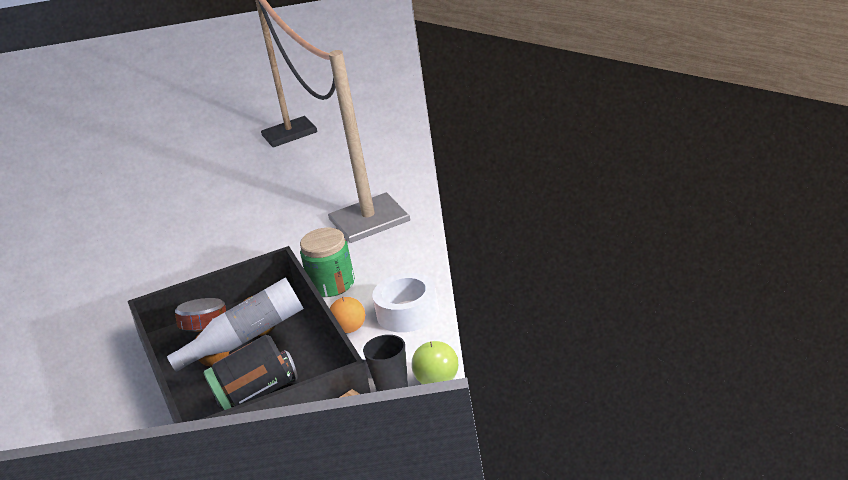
Question: Could you figure out which of the bottle at x=240, y=324 and point x=219, y=252 is farther away?
Answer: point x=219, y=252

Question: the depth at point x=307, y=130 (metres)?
Answer: 2.96 m

Question: distance camera the jar at x=248, y=373
[metres]
Answer: 2.10 m

Question: I'd like the distance from the camera to the cup at x=387, y=362. [metres]
Answer: 2.10 m

Question: depth of the can at x=198, y=313
[metres]
Answer: 2.28 m

Question: For this image, determine the depth of point x=819, y=397. [metres]
Answer: 3.43 m

Question: Roughly how far is the jar at x=248, y=373 from the bottle at x=240, y=324 in the actual scene (metres)?
Answer: 0.14 m

Question: Tell me the distance from the viewpoint to point x=289, y=119. [metres]
Answer: 2.97 m

